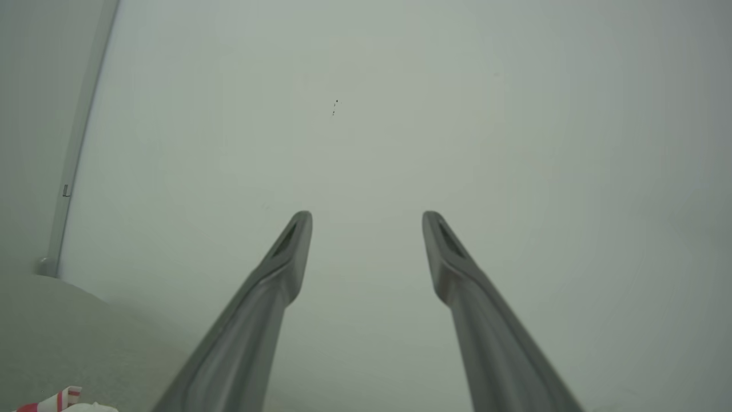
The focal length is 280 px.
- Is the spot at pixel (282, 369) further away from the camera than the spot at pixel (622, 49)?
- yep
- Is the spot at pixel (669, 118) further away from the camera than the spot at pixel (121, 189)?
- nope
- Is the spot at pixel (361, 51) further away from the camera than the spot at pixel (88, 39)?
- nope
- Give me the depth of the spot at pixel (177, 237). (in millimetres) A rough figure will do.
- 687 millimeters
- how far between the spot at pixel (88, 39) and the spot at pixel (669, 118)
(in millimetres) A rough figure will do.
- 1358 millimeters
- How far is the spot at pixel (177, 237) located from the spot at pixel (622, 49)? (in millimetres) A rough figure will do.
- 1019 millimeters
